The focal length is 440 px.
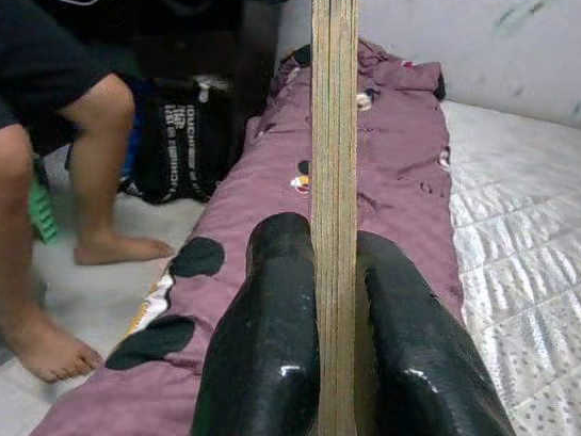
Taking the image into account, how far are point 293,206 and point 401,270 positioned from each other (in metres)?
0.661

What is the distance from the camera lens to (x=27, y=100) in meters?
0.851

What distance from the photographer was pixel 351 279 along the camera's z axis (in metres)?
0.084

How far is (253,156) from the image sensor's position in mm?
880

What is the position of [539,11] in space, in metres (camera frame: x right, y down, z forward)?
(0.718, -0.596, 1.220)

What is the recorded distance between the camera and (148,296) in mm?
570

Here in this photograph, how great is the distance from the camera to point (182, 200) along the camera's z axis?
140.7 centimetres

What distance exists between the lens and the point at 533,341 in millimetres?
572

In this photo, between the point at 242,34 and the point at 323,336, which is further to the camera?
the point at 242,34

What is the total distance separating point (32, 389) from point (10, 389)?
1.59 inches

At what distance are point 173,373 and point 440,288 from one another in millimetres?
357

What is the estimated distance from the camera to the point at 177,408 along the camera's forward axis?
403 mm

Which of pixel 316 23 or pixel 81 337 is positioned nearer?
pixel 316 23

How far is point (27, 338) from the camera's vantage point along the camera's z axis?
32.98 inches

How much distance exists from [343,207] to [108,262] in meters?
1.133

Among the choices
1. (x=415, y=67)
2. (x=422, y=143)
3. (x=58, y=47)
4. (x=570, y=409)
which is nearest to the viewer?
(x=570, y=409)

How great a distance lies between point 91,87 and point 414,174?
2.216ft

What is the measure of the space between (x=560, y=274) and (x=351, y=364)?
0.757 m

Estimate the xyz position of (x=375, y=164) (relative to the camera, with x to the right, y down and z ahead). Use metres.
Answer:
(0.171, -0.107, 0.863)

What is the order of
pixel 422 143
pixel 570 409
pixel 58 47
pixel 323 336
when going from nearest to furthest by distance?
1. pixel 323 336
2. pixel 570 409
3. pixel 58 47
4. pixel 422 143

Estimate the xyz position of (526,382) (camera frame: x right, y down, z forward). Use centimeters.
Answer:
(28.5, 19.9, 51.8)

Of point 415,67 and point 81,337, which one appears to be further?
point 415,67

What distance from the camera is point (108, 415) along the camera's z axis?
0.397 m
